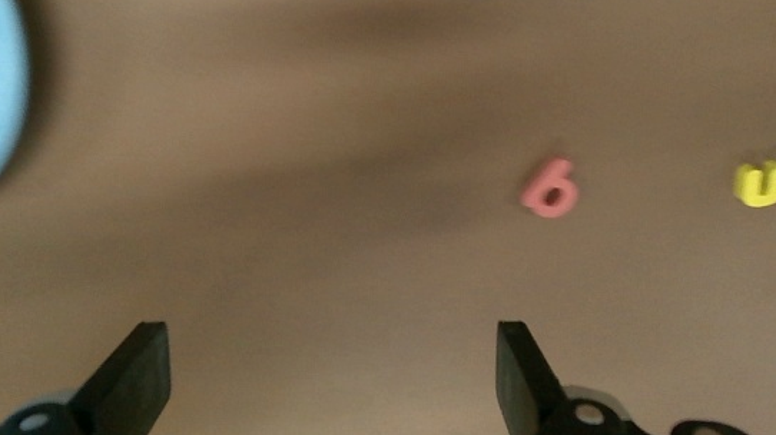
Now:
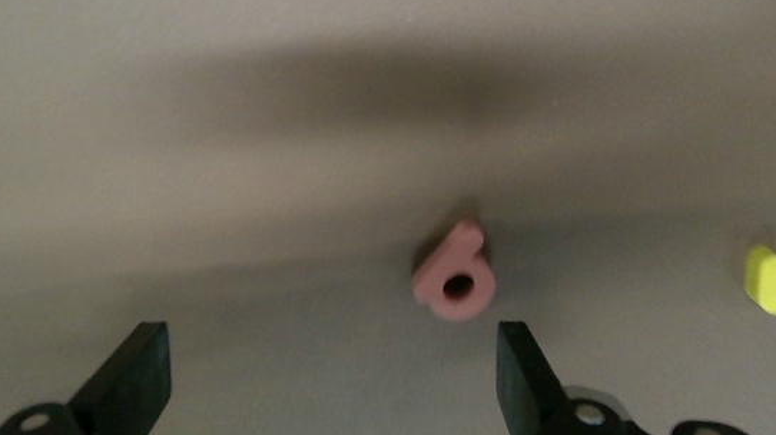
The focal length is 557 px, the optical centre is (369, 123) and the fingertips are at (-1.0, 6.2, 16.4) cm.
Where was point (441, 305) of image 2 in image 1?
[540, 208]
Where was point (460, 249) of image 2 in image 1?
[553, 173]
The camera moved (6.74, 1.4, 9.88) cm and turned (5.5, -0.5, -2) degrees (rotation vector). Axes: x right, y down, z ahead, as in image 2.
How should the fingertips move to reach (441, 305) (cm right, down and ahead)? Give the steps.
Match in image 1: (540, 208)
Lens distortion: small
With the camera's turn undone = (540, 208) rotated by (-5.5, 0.5, 2) degrees = (545, 270)
Parallax in x = 545 - 441 = 104 px
Pixels from centre = 545 - 369 = 176 px
Depth = (focal length * move right - pixels from centre * move ahead) / parallax = (557 * 6.74 - 176 * 9.88) / 104 = (3754.18 - 1738.88) / 104 = 2015.3 / 104 = 19.4 cm
Right of the camera = (x - centre x) * depth / focal length = (441 - 369) * 19.4 / 557 = 2.5 cm
Down from the camera = (y - centre y) * depth / focal length = (305 - 123) * 19.4 / 557 = 6.3 cm
Offset = (right, down, depth) - fingertips = (2.5, 6.3, 19.4) - (-1.0, 6.2, 16.4) = (3.5, 0.1, 3.0) cm
Would closing now pinch that exact spot? no
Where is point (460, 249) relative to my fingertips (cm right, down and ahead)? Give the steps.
Match in image 1: (553, 173)
Lens distortion: small
With the camera's turn undone = (553, 173) rotated by (-5.5, 0.5, 2) degrees = (558, 234)
Parallax in x = 558 - 460 = 98 px
Pixels from centre = 558 - 369 = 189 px
Depth = (focal length * move right - pixels from centre * move ahead) / parallax = (557 * 6.74 - 189 * 9.88) / 98 = (3754.18 - 1867.32) / 98 = 1886.86 / 98 = 19.3 cm
Right of the camera = (x - centre x) * depth / focal length = (460 - 369) * 19.3 / 557 = 3.2 cm
Down from the camera = (y - centre y) * depth / focal length = (249 - 123) * 19.3 / 557 = 4.4 cm
Offset = (right, down, depth) - fingertips = (3.2, 4.4, 19.3) - (-1.0, 6.2, 16.4) = (4.2, -1.8, 2.9) cm
Would closing now pinch that exact spot? no
